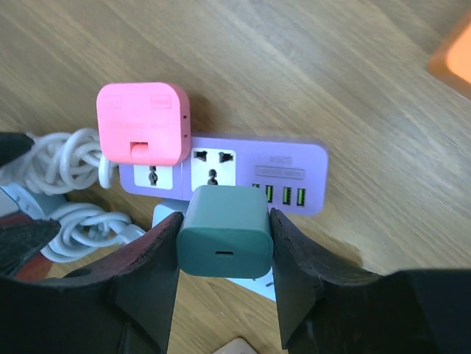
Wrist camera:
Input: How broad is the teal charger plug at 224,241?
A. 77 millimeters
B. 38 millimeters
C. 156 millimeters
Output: B
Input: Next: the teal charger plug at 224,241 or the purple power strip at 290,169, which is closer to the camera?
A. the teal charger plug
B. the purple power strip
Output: A
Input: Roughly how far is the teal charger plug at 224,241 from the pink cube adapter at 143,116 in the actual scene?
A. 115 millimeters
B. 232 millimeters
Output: A
